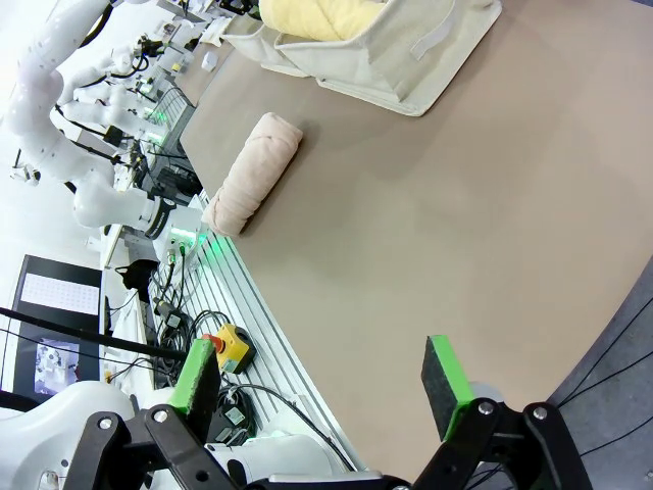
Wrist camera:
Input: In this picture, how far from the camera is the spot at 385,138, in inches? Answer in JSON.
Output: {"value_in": 18.1}
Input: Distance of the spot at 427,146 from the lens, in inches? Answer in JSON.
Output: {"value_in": 16.1}
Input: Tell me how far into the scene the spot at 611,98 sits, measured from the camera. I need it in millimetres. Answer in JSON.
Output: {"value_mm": 263}
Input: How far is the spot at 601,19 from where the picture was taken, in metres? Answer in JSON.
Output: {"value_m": 0.277}
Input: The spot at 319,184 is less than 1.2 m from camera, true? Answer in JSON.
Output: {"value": true}
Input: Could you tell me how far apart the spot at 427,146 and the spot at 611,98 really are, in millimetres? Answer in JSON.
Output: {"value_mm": 220}
